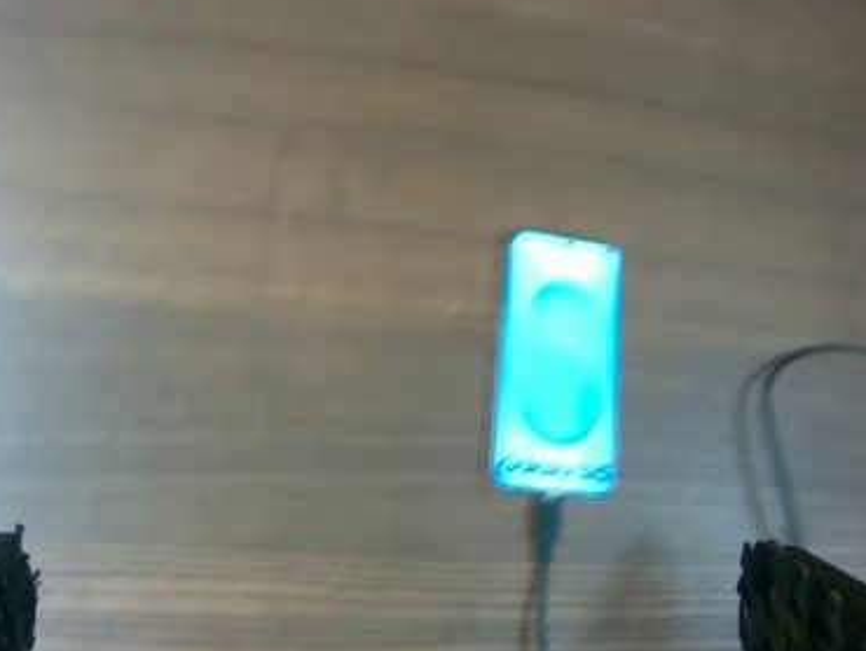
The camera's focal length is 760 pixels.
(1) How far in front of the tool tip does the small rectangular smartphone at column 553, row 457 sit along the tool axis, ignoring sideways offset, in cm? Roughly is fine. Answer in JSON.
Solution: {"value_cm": 27}
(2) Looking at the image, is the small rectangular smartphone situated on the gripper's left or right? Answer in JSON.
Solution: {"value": "right"}
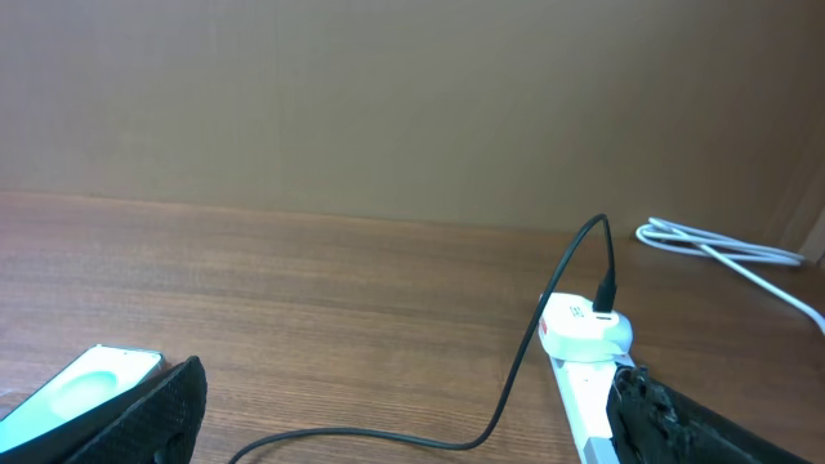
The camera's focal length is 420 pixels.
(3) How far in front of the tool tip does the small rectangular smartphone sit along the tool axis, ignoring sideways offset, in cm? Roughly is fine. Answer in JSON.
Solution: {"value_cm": 18}
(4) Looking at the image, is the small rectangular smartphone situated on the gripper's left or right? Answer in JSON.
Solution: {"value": "left"}
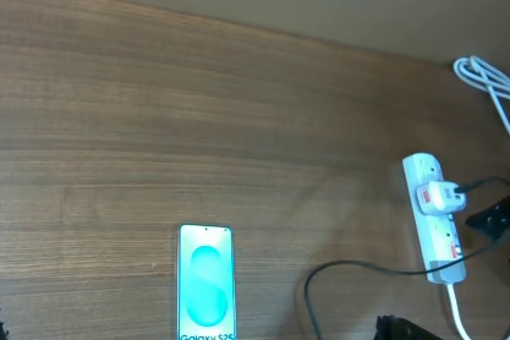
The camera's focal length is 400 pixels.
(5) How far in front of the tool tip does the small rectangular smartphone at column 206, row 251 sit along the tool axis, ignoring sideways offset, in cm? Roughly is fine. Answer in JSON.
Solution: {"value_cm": 34}
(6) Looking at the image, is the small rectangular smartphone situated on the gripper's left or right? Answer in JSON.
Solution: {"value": "right"}
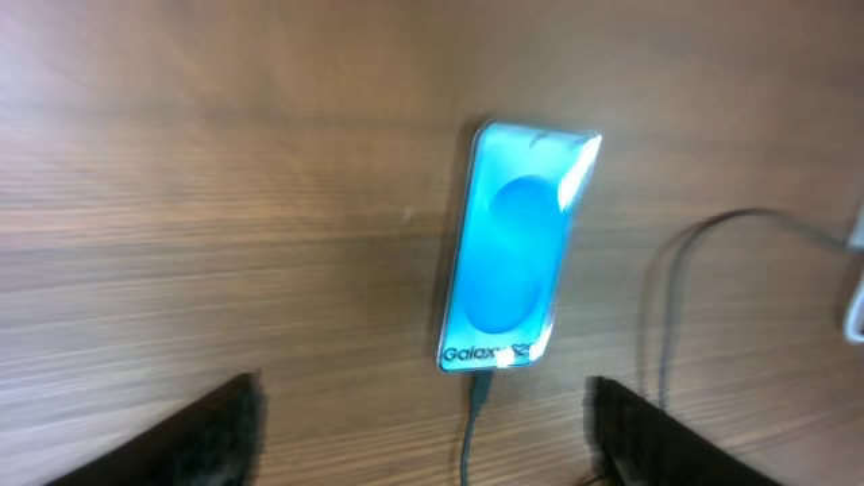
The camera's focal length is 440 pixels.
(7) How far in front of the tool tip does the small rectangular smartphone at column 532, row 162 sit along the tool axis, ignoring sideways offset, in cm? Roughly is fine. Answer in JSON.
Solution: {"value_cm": 16}
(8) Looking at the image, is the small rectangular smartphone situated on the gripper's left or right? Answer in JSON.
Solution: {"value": "right"}
